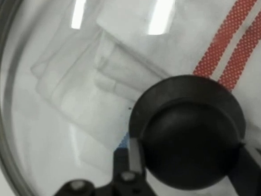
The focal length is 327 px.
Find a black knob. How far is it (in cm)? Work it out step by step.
Position in the image: (192, 113)
Endpoints: (162, 80), (218, 181)
Apparent span = sqrt((218 - 162)^2 + (181 - 80)^2) = 115 px
Actual span: about 5.9 cm
Distance = focal length * actual span / apparent span = 327 * 5.9 / 115 = 16.8 cm
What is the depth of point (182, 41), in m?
0.187
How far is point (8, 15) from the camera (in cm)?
20.0
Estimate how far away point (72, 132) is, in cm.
23.1
